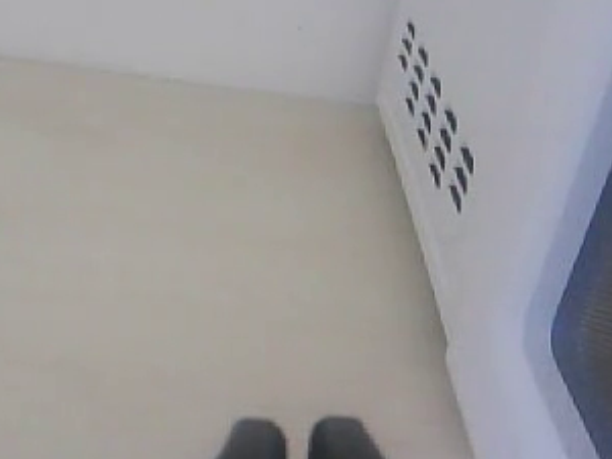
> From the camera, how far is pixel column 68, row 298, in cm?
42.8 cm
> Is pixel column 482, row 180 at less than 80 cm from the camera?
yes
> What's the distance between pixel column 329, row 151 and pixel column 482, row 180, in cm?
18.3 cm
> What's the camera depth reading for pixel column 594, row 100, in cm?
33.8 cm
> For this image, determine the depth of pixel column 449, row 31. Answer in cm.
48.4 cm
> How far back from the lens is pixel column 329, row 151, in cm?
58.7 cm
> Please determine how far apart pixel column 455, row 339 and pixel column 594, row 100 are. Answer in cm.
13.2 cm
